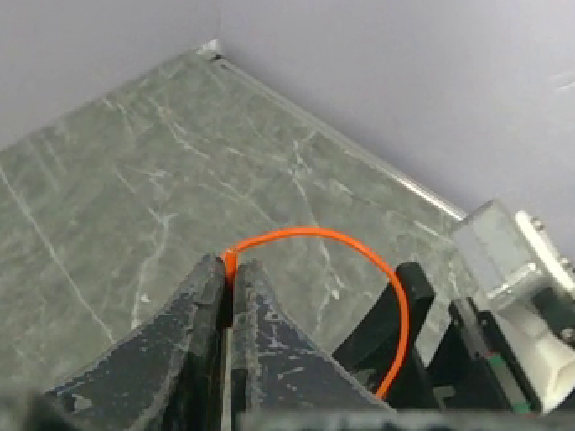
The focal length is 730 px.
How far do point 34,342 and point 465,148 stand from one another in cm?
53.8

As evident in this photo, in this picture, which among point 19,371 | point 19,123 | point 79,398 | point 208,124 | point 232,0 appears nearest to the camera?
point 79,398

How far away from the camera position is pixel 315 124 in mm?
939

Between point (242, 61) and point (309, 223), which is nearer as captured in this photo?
point (309, 223)

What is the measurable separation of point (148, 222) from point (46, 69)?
208mm

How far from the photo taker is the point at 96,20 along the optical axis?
0.814 meters

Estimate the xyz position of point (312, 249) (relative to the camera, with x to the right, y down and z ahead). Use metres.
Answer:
(0.026, 0.036, 0.796)

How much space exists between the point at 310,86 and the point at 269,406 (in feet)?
3.033

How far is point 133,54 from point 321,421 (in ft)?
3.000

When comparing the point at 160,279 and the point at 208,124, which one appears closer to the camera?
the point at 160,279

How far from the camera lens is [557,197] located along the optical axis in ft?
2.768

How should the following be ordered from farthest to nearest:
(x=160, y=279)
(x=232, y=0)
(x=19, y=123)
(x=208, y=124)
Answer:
1. (x=232, y=0)
2. (x=208, y=124)
3. (x=19, y=123)
4. (x=160, y=279)

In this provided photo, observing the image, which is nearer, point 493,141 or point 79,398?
point 79,398

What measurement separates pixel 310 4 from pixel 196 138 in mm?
224

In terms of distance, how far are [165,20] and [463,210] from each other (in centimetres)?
45.3

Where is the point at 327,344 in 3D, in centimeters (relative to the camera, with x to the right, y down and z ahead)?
(3.8, 12.5, 71.5)

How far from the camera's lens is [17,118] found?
798mm

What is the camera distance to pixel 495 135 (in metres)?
0.848

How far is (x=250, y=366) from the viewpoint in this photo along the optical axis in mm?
89

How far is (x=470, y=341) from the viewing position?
31.1 cm

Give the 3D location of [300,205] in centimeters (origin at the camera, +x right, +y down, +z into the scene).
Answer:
(1.4, -1.2, 83.7)

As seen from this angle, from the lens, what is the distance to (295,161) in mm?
882

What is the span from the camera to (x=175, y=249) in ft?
2.488
